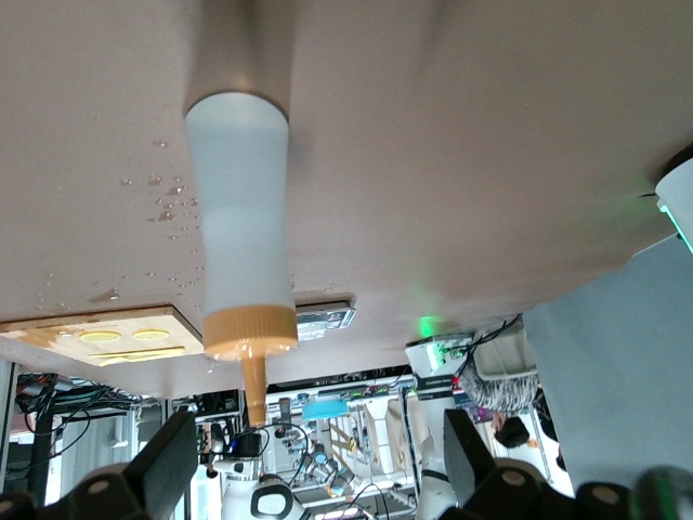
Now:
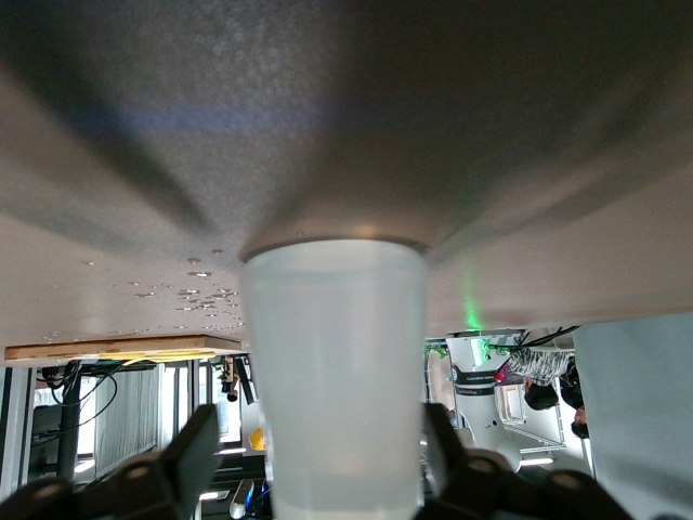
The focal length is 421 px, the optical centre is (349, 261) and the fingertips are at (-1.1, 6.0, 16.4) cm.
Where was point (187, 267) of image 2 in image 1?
[150, 130]
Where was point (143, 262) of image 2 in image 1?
[115, 114]
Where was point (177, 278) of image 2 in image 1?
[144, 151]
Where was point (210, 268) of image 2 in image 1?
[166, 133]
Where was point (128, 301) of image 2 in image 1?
[108, 201]
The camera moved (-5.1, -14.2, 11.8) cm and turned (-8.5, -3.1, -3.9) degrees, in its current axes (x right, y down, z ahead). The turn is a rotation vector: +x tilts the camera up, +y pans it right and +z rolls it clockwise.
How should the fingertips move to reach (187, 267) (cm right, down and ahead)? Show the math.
Match in image 1: (150, 130)
Lens distortion: small
Without the rotation = (150, 130) rotated by (8.5, 3.1, 3.9) degrees = (178, 48)
Disparity in y = 48 − 267 = -219 px
Pixels from centre = 48 − 261 = -213 px
Depth = (focal length × move down − pixels from centre × move ahead) ÷ disparity = (421 × (-14.2) − (-213) × 11.8) ÷ (-219) = (-5978.2 − (-2513.4)) ÷ (-219) = -3464.8 ÷ (-219) = 15.8 cm
Right of the camera = (x − centre x) × depth ÷ focal length = (187 − 349) × 15.8 ÷ 421 = -6.1 cm
Down from the camera = (y − centre y) × depth ÷ focal length = (267 − 261) × 15.8 ÷ 421 = 0.2 cm
Offset = (right, down, depth) − fingertips = (-6.1, 0.2, 15.8) − (-1.1, 6.0, 16.4) = (-5.0, -5.8, -0.6) cm
Between the fingers? no
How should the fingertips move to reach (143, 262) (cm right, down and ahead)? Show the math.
Match in image 1: (115, 114)
Lens distortion: small
Without the rotation = (115, 114) rotated by (8.5, 3.1, 3.9) degrees = (142, 29)
Disparity in y = 29 − 262 = -233 px
Pixels from centre = 29 − 261 = -232 px
Depth = (focal length × move down − pixels from centre × move ahead) ÷ disparity = (421 × (-14.2) − (-232) × 11.8) ÷ (-233) = (-5978.2 − (-2737.6)) ÷ (-233) = -3240.6 ÷ (-233) = 13.9 cm
Right of the camera = (x − centre x) × depth ÷ focal length = (143 − 349) × 13.9 ÷ 421 = -6.8 cm
Down from the camera = (y − centre y) × depth ÷ focal length = (262 − 261) × 13.9 ÷ 421 = 0.0 cm
Offset = (right, down, depth) − fingertips = (-6.8, 0.0, 13.9) − (-1.1, 6.0, 16.4) = (-5.7, -6.0, -2.5) cm
Between the fingers? no
